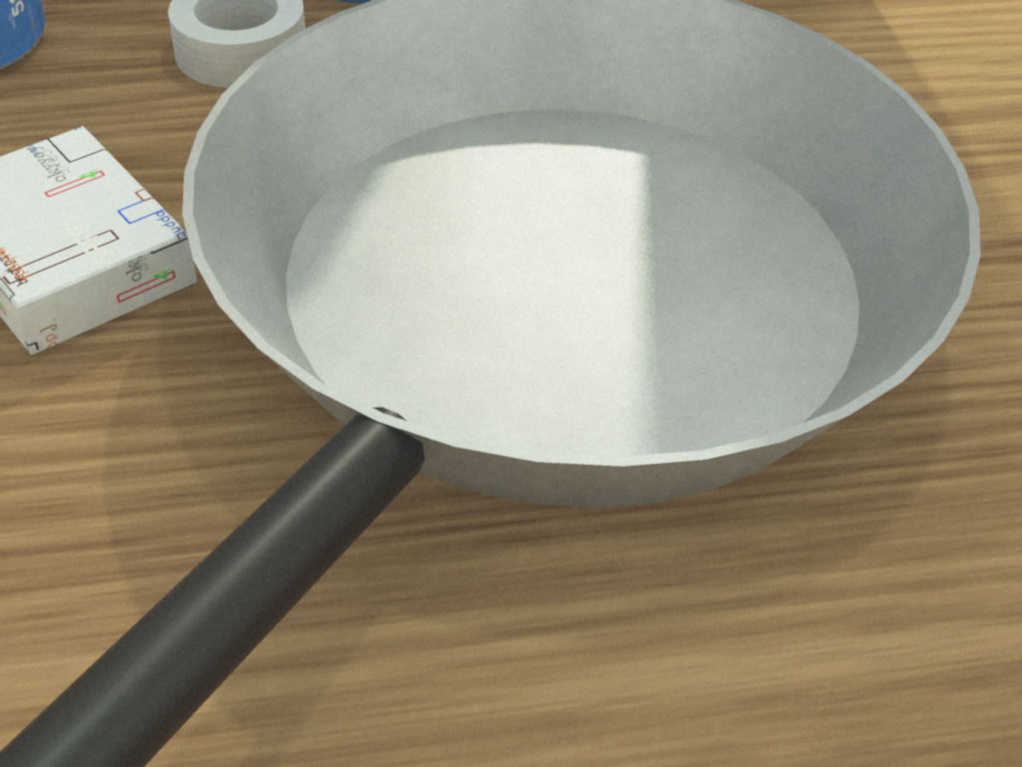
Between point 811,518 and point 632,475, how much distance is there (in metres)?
0.066

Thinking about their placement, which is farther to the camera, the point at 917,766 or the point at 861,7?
the point at 861,7

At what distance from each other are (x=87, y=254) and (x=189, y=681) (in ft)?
0.616

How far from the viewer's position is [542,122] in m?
0.512

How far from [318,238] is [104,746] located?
0.231 m

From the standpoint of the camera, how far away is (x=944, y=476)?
401 millimetres

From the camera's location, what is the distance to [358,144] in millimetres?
490

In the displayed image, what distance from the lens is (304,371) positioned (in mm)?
359

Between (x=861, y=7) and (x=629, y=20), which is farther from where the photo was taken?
(x=861, y=7)

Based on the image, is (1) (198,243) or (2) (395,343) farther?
(2) (395,343)

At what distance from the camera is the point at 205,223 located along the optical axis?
40.8 centimetres

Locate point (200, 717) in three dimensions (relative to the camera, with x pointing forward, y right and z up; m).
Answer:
(0.338, -0.076, -0.081)

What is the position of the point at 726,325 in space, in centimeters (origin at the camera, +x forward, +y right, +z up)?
(43.7, 6.8, 1.8)

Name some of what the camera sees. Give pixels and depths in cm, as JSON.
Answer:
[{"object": "box", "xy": [80, 241], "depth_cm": 42.9}]

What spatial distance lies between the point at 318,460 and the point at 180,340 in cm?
11.6

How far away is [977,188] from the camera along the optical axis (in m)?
0.499

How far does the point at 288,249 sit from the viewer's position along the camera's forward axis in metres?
0.454

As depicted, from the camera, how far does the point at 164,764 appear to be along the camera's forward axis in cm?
32.9
